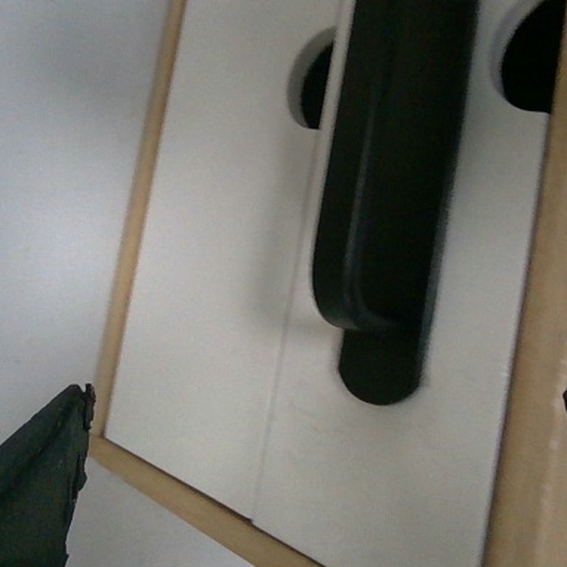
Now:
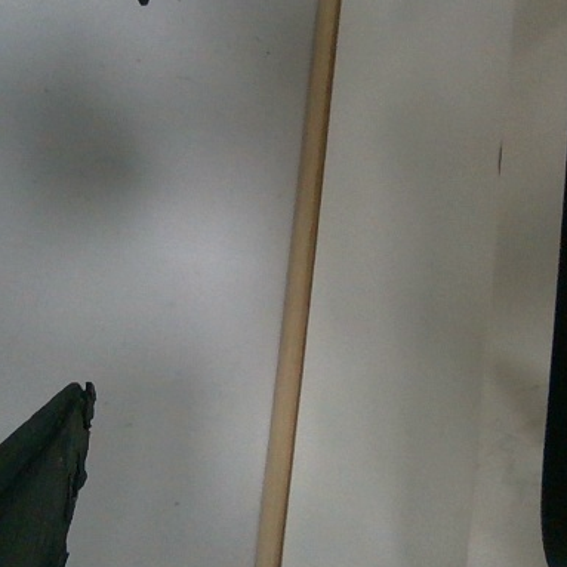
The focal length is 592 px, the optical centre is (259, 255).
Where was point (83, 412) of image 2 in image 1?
on the gripper
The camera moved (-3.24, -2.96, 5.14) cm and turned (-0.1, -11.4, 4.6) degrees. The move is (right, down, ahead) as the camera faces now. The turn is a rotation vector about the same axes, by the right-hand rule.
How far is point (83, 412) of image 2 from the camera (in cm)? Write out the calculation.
Match in image 1: it moves with the camera, so can't triangulate
Estimated depth ~ 10.1 cm
